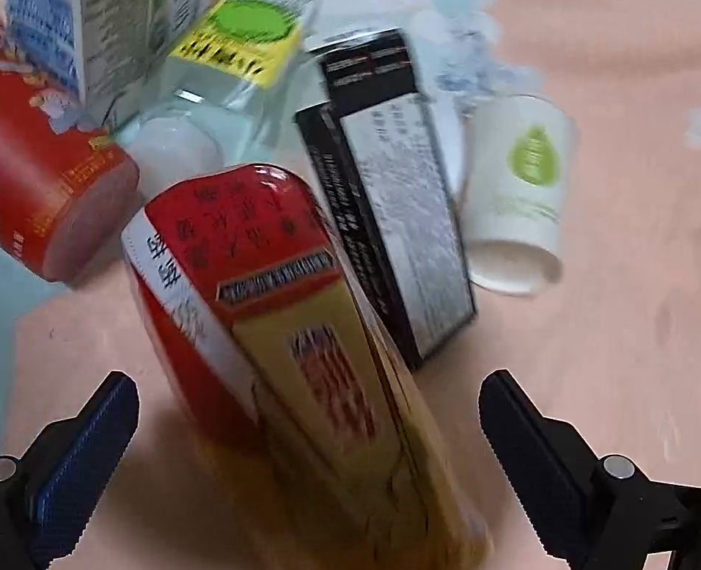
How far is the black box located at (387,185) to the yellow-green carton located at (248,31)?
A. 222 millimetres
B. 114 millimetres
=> B
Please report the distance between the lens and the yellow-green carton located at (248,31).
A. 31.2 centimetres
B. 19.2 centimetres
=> B
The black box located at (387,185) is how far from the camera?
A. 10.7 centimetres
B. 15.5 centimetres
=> B
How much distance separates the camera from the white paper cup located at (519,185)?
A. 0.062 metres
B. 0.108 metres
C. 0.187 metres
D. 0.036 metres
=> C
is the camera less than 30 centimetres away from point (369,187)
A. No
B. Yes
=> B
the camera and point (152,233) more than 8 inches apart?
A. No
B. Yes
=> A
